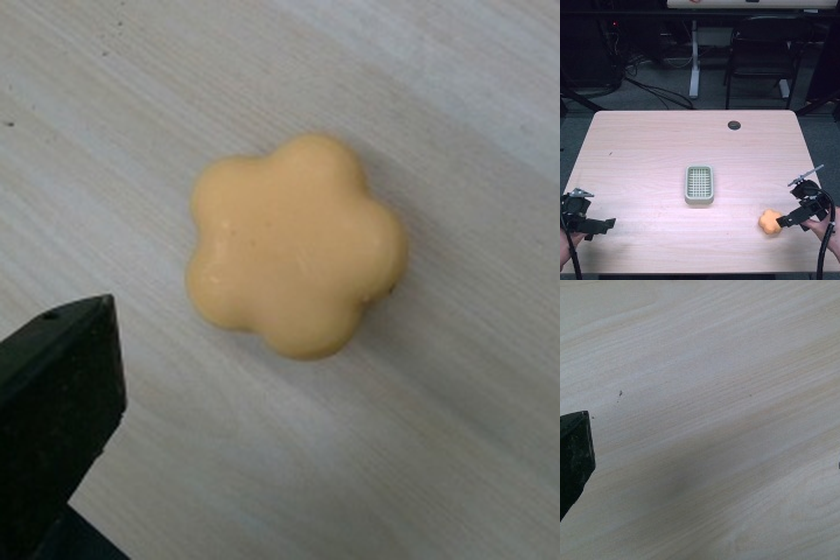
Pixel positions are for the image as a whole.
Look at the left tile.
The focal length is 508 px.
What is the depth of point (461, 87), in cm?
16.4
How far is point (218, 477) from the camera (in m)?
0.178
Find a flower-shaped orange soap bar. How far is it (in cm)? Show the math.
Pixel: (295, 243)
Endpoints: (188, 284), (398, 220)
Span in the image = sqrt((398 - 188)^2 + (284 - 220)^2) = 220 px
Physical span: about 6.1 cm
Depth = focal length * physical span / span in the image = 508 * 6.1 / 220 = 14.1 cm
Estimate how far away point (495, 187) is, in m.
0.163
